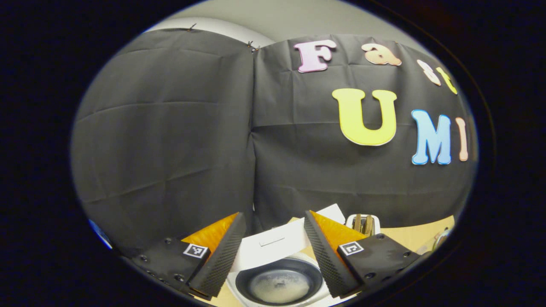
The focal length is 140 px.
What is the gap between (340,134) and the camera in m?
0.63

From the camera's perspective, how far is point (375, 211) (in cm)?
55.3

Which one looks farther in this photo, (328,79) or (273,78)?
(273,78)

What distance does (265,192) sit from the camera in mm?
895

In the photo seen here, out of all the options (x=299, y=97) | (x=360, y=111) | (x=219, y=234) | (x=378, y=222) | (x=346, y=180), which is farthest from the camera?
(x=299, y=97)

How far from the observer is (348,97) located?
568 millimetres

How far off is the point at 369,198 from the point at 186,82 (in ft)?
3.99

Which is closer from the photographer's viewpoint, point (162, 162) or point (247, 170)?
point (162, 162)

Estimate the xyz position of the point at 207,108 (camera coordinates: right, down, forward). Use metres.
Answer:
(-0.368, -0.291, 0.642)

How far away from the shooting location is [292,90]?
0.74 metres

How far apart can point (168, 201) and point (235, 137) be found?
567 millimetres

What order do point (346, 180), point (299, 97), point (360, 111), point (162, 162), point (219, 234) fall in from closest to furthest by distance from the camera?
point (219, 234) → point (162, 162) → point (360, 111) → point (346, 180) → point (299, 97)

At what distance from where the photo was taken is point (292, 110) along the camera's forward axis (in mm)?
751

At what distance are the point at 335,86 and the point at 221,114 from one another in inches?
26.50

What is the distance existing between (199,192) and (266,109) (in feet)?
2.27

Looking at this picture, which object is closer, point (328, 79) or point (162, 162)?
point (162, 162)

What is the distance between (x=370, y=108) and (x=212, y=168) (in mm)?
904

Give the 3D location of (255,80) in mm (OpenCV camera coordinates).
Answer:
(-141, -633, 867)

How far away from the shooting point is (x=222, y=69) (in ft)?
2.19

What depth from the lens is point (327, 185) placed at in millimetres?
684

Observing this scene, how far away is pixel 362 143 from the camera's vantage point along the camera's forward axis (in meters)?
0.56

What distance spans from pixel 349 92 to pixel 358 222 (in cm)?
68.4

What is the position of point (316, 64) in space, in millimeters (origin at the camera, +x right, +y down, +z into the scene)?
(258, -642, 633)
